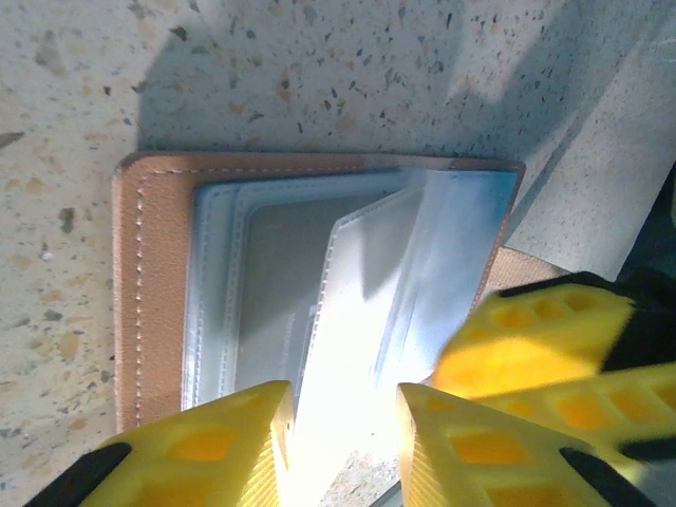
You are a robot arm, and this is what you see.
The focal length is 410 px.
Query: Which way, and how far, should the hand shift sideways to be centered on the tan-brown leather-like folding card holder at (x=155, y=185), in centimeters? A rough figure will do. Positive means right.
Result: -3
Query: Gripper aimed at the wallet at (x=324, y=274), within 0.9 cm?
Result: No
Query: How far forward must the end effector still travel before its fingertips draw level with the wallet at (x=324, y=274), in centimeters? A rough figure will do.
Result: 2
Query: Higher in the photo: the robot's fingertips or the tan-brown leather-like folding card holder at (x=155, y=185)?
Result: The tan-brown leather-like folding card holder at (x=155, y=185)
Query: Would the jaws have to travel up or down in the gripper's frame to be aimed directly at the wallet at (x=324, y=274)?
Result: up
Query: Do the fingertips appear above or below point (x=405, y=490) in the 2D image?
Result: Above
